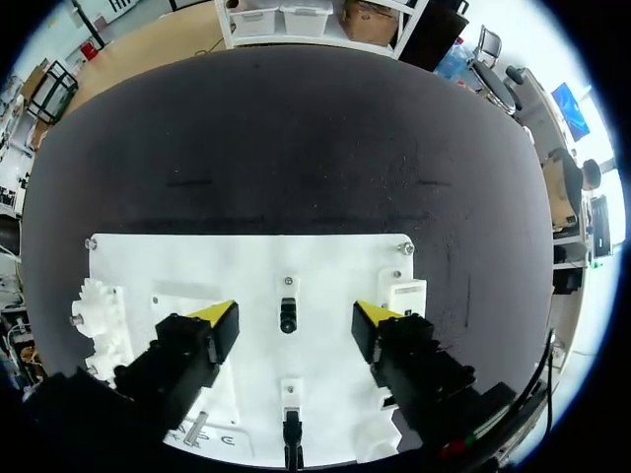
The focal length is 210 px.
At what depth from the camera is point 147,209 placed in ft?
0.455

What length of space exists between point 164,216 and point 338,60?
0.763 feet

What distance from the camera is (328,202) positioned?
150 mm

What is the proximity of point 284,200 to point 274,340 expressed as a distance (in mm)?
99

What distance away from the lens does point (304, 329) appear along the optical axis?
0.425ft

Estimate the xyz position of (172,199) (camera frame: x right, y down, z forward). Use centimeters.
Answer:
(-10.5, -2.5, 14.2)

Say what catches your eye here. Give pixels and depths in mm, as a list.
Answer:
- white socket block (404, 293): 117 mm
- small black plug (288, 315): 111 mm
- white board (246, 261): 133 mm

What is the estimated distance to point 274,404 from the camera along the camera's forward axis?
0.120m

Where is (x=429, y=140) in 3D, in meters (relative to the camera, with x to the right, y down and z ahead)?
(0.123, -0.089, 0.165)

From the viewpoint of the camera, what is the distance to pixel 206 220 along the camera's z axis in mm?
142

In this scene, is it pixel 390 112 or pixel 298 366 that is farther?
pixel 390 112

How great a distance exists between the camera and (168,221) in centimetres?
13.9

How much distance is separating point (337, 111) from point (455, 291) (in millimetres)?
194

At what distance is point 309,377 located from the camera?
12.5cm

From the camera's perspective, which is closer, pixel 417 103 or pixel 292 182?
pixel 292 182

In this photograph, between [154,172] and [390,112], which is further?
[390,112]

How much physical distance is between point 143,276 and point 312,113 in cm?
19.2

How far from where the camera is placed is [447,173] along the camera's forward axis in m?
0.162
